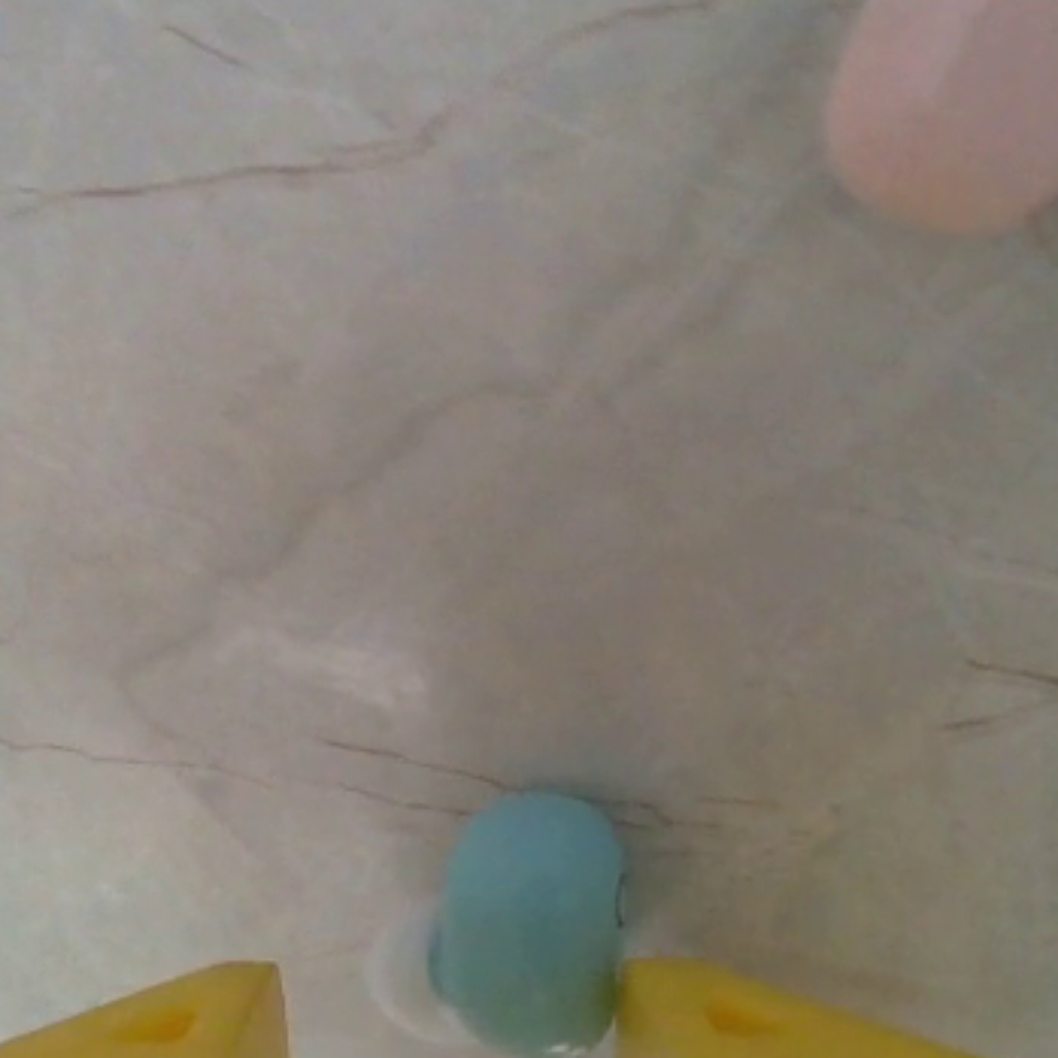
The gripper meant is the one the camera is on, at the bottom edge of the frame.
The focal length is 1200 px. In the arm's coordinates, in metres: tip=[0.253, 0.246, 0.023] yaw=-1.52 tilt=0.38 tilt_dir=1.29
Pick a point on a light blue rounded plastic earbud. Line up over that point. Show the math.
Light blue rounded plastic earbud: at (529, 920)
Where the gripper would land: (452, 1014)
Error right in the picture: about 0.005 m
Error up in the picture: about 0.009 m
Picture right, in the arm's axes = (cos(yaw), sin(yaw)) = (cos(-1.52), sin(-1.52)) = (0.051, -0.999)
Picture up, in the arm's axes = (-sin(yaw), cos(yaw)) = (0.999, 0.051)
Move = error right * picture right + error up * picture up = 0.005 * (0.051, -0.999) + 0.009 * (0.999, 0.051) = (0.009, -0.005) m
Target = tip + move = (0.253, 0.246) + (0.009, -0.005) = (0.262, 0.241) m
Distance to move = sqrt(0.009^2 + (-0.005)^2) = 0.010 m
Lined up before the move (within 0.02 m)? 0.010 < 0.02, so yes
